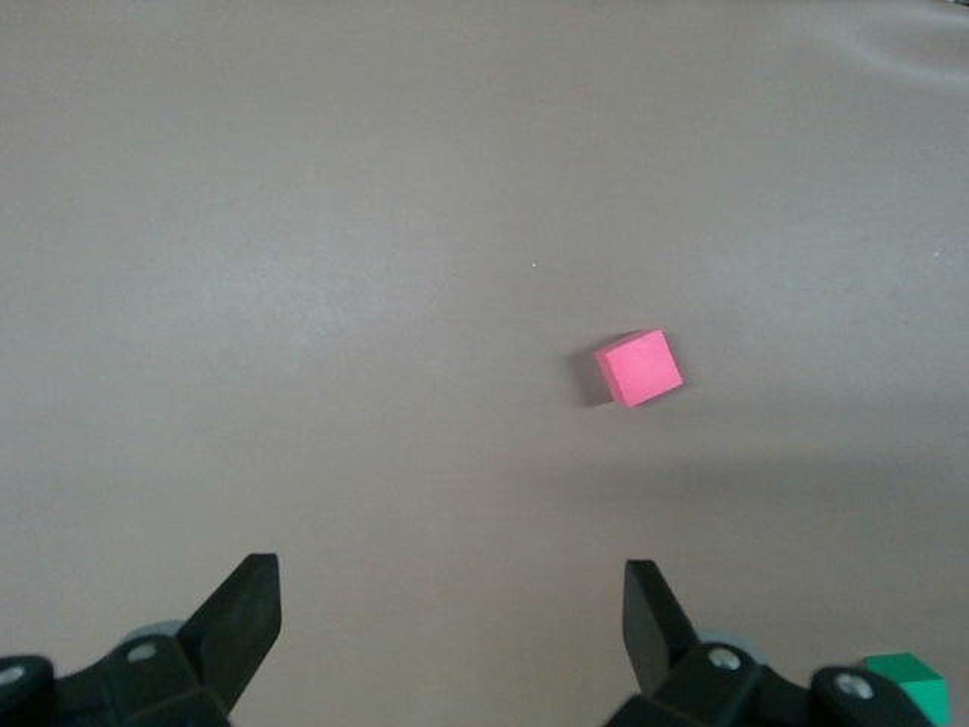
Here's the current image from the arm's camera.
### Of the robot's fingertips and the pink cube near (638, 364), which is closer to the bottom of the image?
The robot's fingertips

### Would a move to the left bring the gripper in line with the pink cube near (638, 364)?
No

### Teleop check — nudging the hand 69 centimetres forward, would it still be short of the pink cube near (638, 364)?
No

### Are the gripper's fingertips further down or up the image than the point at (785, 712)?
Up

